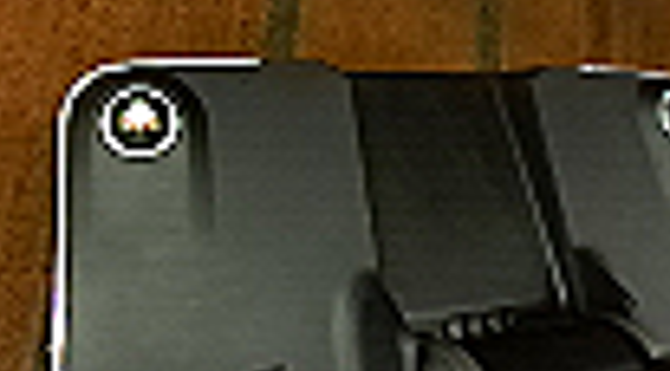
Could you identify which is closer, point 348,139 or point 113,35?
point 348,139

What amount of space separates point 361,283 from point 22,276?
0.429m

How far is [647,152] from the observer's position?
581 millimetres

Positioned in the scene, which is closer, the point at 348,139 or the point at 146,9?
the point at 348,139

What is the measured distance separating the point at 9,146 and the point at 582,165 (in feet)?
2.060

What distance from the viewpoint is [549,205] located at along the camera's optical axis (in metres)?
0.546

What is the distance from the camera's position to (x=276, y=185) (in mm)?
466

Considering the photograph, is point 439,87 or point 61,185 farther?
point 439,87

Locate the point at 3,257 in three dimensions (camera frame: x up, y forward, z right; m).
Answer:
(-0.077, 0.685, -0.364)

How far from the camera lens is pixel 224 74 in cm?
47.8

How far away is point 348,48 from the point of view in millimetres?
817

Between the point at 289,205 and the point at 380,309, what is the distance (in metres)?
0.105

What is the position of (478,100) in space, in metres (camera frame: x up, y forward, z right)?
(0.086, 0.584, 0.145)

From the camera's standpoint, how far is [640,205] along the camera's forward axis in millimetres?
563

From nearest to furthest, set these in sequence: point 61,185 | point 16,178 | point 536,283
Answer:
point 61,185 < point 536,283 < point 16,178

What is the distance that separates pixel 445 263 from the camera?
0.516 m

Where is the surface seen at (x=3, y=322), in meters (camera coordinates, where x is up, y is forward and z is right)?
(-0.146, 0.675, -0.356)

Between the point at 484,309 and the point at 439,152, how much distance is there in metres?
0.147

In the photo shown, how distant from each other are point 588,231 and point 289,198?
0.283 metres

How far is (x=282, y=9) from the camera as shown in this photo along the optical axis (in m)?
0.800

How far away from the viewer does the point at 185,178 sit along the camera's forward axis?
45.0 centimetres

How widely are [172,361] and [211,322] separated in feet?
0.115

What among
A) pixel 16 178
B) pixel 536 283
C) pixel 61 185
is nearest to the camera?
pixel 61 185
